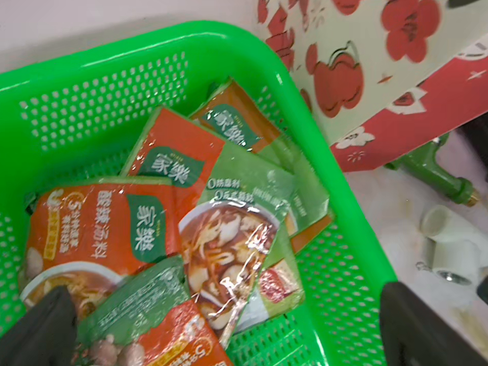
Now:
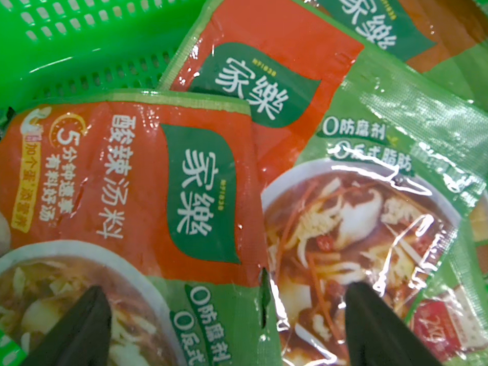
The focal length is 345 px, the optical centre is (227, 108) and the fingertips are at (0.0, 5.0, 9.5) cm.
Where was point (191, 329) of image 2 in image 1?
[144, 299]
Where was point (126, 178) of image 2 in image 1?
[107, 224]
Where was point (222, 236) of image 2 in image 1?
[159, 249]
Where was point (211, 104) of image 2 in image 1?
[151, 181]
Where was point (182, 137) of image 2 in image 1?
[137, 200]
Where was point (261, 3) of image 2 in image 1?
[173, 124]
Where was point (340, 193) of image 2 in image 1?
[219, 218]
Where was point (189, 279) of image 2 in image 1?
[142, 273]
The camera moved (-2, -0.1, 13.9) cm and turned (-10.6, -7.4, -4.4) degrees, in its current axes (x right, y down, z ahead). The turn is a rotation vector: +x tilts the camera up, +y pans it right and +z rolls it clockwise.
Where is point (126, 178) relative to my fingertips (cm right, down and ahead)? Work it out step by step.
Same point in image 1: (107, 224)
Lens distortion: small, but non-square pixels can throw off triangulation
Depth by eye ~ 12.5 cm
Right of the camera = (x - centre x) * depth / focal length = (126 - 227) * 12.5 / 345 = -3.7 cm
Down from the camera = (y - centre y) * depth / focal length = (178 - 108) * 12.5 / 345 = 2.5 cm
Offset = (right, down, depth) - fingertips = (-3.7, 2.5, 12.5) - (0.0, 5.0, 9.5) = (-3.7, -2.5, 3.0) cm
Between the fingers? no
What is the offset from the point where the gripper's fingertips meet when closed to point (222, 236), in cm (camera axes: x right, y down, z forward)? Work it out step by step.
Same point in image 1: (159, 249)
Lens distortion: small, but non-square pixels can throw off triangulation
Depth by eye ~ 12.4 cm
Right of the camera ~ -0.2 cm
Down from the camera ~ 4.3 cm
Offset = (right, down, depth) - fingertips = (-0.2, 4.3, 12.4) - (0.0, 5.0, 9.5) = (-0.2, -0.7, 2.9) cm
Between the fingers? no
